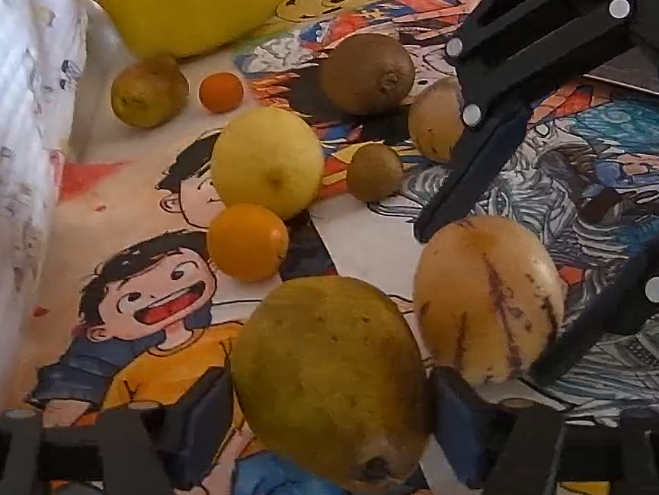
Along the camera's depth axis, the yellow bowl @ (185, 11) relative to the small orange @ (248, 238) is farther.
the on-screen vertical direction for getting the yellow bowl @ (185, 11) to the small orange @ (248, 238) is down
